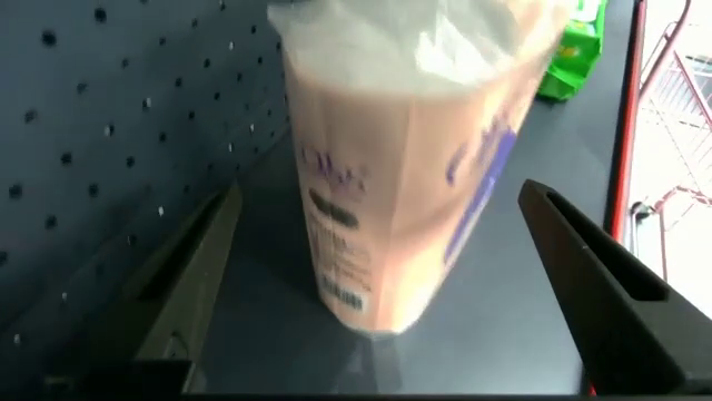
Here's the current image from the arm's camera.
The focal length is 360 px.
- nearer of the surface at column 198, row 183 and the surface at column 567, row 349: the surface at column 567, row 349
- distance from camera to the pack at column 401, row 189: 4.7 in
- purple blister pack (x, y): purple blister pack not visible
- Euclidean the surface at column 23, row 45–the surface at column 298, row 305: 8.1 in
